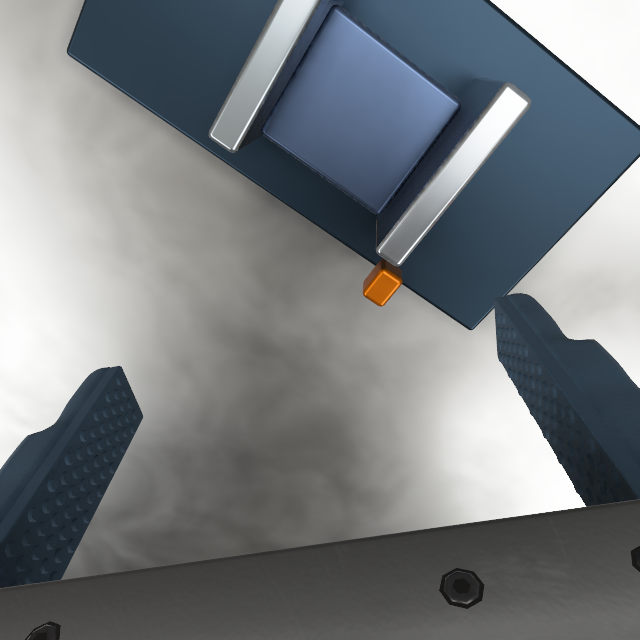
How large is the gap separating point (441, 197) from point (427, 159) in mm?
26

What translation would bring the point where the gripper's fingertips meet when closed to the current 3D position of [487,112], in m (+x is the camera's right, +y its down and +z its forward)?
(0.050, -0.069, -0.013)

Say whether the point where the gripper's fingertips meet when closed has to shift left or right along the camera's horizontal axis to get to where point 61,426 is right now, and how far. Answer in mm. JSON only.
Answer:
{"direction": "left", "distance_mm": 61}

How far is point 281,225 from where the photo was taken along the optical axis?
22.9cm

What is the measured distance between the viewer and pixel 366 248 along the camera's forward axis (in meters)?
0.217

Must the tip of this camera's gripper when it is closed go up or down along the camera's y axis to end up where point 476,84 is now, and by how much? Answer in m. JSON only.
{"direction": "up", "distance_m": 0.090}

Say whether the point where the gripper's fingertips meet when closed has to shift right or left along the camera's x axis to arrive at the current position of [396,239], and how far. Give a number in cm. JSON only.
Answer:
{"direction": "right", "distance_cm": 2.7}

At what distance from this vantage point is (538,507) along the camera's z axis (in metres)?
0.287

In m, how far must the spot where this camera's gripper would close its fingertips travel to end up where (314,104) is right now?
0.082

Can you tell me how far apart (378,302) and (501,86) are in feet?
0.269

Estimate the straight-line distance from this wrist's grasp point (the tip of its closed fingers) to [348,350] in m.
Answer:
0.102

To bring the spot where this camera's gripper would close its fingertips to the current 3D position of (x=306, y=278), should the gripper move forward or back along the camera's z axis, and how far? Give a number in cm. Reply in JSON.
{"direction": "forward", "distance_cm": 8.5}

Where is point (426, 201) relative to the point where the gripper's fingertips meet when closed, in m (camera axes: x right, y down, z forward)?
(0.035, -0.047, -0.001)

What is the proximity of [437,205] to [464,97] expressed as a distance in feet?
0.164

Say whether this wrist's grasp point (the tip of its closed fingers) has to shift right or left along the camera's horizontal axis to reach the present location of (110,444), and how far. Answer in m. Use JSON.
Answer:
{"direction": "left", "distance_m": 0.054}

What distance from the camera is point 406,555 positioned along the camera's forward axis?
0.203 ft

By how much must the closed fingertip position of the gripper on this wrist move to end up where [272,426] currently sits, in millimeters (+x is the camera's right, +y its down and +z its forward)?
(-22, 46, 127)

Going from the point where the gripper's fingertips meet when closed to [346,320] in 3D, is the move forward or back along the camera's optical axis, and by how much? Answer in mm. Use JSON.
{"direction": "forward", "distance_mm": 93}

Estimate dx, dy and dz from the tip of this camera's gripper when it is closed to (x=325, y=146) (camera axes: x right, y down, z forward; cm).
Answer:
(0.5, -7.0, 1.7)

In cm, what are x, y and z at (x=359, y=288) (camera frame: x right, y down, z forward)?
(1.8, -1.5, 23.8)
